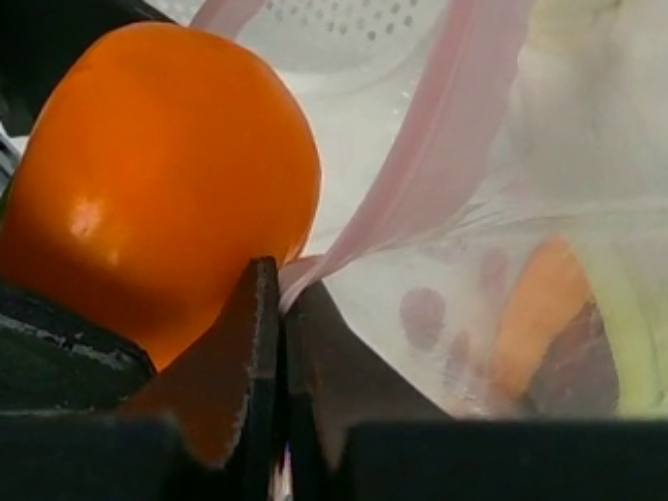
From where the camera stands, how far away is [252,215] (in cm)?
14.6

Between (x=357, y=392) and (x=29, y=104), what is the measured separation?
6.25 inches

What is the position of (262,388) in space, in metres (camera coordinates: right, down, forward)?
(-0.008, 0.015, 0.089)

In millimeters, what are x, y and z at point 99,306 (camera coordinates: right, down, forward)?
(-41, 10, 140)

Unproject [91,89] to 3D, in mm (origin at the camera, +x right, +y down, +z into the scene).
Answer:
(-43, -28, 139)

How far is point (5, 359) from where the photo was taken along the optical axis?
0.412 feet

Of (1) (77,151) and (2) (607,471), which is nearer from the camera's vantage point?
(2) (607,471)

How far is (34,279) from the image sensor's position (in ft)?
0.464

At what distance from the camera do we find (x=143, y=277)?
139 mm

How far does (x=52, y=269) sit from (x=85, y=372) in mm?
22

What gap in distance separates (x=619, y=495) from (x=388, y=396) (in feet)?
0.175

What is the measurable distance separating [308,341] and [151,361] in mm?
49

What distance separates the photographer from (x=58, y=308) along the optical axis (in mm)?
127

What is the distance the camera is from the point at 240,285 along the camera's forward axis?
0.130m

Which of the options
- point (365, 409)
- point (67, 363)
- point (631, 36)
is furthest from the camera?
point (631, 36)

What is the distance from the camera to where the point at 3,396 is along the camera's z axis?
0.430 ft

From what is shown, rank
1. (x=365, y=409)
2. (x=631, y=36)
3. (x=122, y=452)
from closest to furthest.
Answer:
(x=122, y=452) → (x=365, y=409) → (x=631, y=36)

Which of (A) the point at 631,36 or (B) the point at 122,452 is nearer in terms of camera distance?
(B) the point at 122,452

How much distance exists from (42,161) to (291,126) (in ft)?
0.154

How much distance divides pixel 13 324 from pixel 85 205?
25 millimetres

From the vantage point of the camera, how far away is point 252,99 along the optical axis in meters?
0.148

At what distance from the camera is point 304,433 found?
3.02 inches
